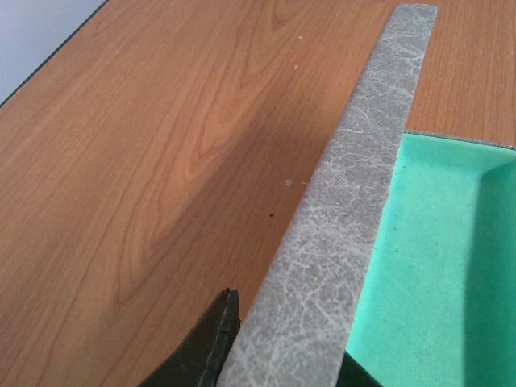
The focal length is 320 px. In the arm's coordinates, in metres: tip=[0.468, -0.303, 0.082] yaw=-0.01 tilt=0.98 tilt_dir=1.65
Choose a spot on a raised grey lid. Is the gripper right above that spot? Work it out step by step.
Raised grey lid: at (355, 210)
Where the gripper would land: (278, 337)
Gap right in the picture ≈ 0.025 m
Gap up in the picture ≈ 0.013 m
Picture right, in the arm's axes = (cos(yaw), sin(yaw)) = (cos(-0.01), sin(-0.01)) = (1.000, -0.010)
Picture up, in the arm's axes = (-sin(yaw), cos(yaw)) = (0.010, 1.000)
Move = gap right × picture right + gap up × picture up = 0.025 × (1.000, -0.010) + 0.013 × (0.010, 1.000) = (0.025, 0.013) m
Goal = tip + move = (0.468, -0.303) + (0.025, 0.013) = (0.493, -0.290) m
Distance to move = √(0.025² + 0.013²) = 0.028 m
Lined up (within 0.02 m)? 0.028 ≥ 0.02, so no
